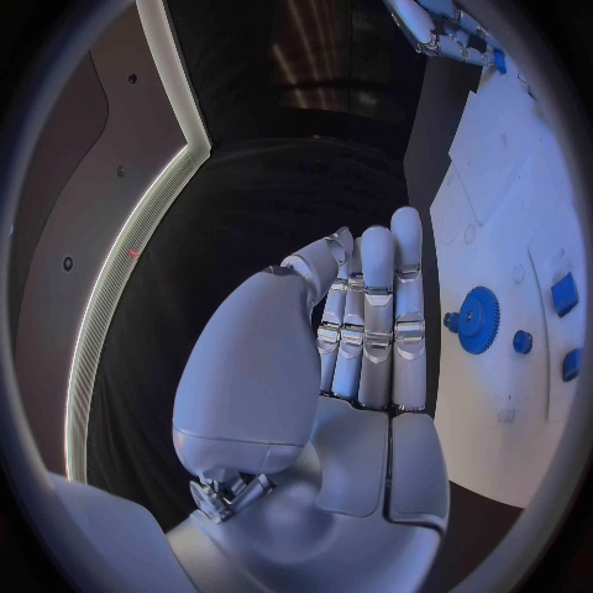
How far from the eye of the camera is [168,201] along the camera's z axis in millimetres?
876

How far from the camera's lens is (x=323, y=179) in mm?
714

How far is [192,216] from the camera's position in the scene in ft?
2.602

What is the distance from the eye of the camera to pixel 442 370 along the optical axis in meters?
0.174

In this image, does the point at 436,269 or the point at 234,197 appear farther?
the point at 234,197

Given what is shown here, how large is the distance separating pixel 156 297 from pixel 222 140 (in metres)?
1.082

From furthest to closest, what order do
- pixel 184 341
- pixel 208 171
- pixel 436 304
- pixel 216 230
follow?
1. pixel 208 171
2. pixel 216 230
3. pixel 184 341
4. pixel 436 304

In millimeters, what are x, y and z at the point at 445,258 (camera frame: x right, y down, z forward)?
(248, -51, 218)

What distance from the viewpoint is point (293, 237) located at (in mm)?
620

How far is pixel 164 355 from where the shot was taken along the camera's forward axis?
1.695 feet

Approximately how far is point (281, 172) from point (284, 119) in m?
0.402

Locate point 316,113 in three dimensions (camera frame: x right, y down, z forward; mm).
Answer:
(110, -886, 781)

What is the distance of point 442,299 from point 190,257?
878 millimetres

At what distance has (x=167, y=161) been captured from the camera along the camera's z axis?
821mm

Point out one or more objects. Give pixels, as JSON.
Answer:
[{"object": "gear", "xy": [475, 319]}]

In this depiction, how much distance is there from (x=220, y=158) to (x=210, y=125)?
29.1 cm

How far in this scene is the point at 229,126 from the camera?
95.1cm

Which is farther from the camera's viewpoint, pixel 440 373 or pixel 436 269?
pixel 436 269
